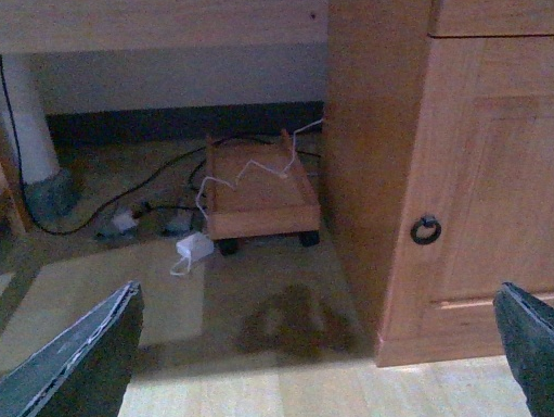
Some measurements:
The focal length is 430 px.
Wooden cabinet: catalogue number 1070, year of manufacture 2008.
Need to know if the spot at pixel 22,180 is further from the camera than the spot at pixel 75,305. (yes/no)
Yes

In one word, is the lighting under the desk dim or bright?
Dim

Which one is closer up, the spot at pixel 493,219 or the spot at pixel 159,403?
The spot at pixel 493,219

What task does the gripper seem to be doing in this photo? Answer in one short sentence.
The gripper seems to be moving near a desk with its jaws open and empty.

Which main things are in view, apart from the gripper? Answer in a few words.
Wooden desk, wheeled wooden stand, cables, white adapter, floor

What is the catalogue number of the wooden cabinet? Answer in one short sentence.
The wooden cabinet's catalogue number is 1070.

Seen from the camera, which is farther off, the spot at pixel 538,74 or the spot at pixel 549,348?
The spot at pixel 538,74

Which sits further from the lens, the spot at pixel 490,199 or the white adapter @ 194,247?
The white adapter @ 194,247

